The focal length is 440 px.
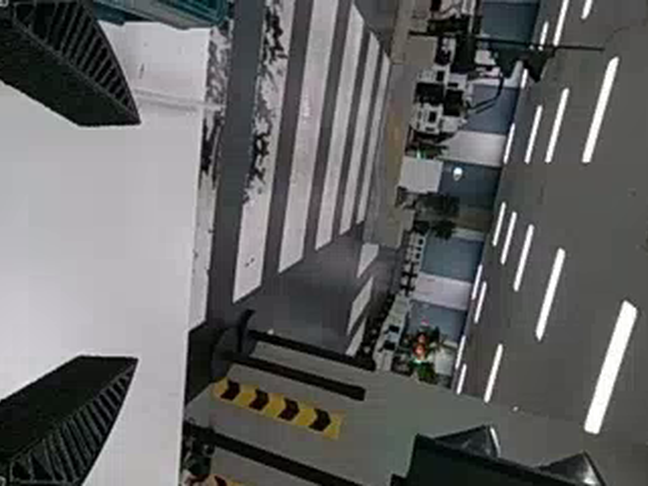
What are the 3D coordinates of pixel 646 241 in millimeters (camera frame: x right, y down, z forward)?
(2563, -9, 3637)

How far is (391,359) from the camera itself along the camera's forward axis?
394.35 inches

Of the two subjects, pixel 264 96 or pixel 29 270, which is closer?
pixel 29 270

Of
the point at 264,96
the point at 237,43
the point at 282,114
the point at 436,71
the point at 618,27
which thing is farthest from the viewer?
the point at 436,71

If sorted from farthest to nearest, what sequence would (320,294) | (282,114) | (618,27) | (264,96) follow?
1. (618,27)
2. (320,294)
3. (282,114)
4. (264,96)

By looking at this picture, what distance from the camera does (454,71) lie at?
919.0 cm

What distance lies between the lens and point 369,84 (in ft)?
16.454

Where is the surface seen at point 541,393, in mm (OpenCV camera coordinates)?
(2647, 1844, 5517)

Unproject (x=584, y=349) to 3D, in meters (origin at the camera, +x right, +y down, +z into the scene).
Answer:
(2.575, 1.056, 4.509)

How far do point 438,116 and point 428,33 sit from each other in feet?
8.543

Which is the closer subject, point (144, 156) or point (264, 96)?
point (144, 156)

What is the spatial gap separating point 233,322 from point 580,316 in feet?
12.813

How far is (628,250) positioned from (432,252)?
11.014 meters

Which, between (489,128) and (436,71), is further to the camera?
(489,128)

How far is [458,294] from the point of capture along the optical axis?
14.762 meters

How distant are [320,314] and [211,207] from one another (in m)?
3.129

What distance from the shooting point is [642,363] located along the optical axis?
3.322m

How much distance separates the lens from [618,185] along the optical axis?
4.533m

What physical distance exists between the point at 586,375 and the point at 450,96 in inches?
257.10

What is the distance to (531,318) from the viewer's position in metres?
6.833

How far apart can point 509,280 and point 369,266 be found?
3.225 metres

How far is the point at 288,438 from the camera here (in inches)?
101.54

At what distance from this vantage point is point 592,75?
20.653ft
